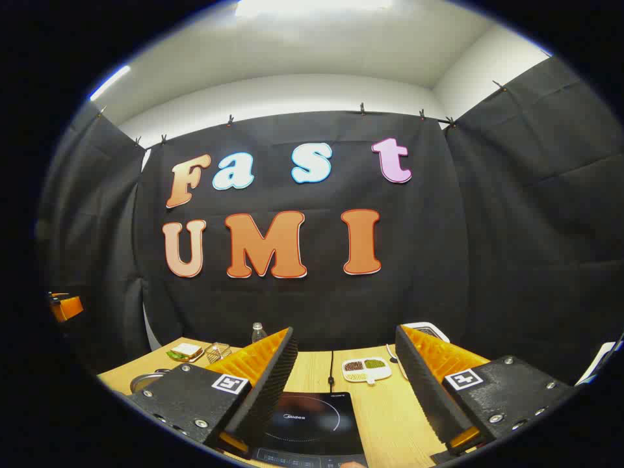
camera-to-pixel (350,123) distance	0.984 meters
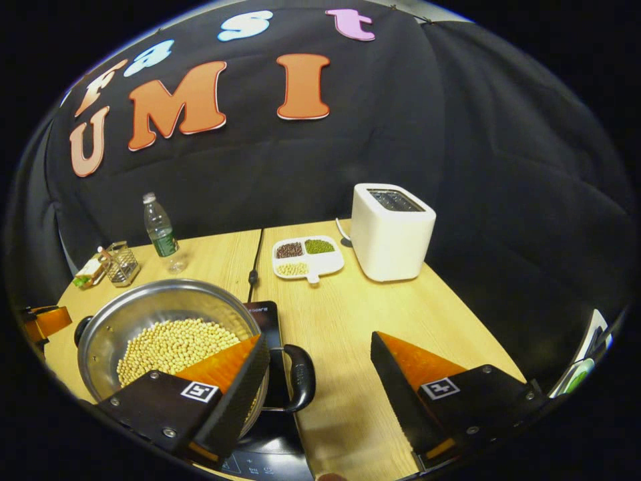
camera-to-bottle at (160,234) distance	0.396 meters
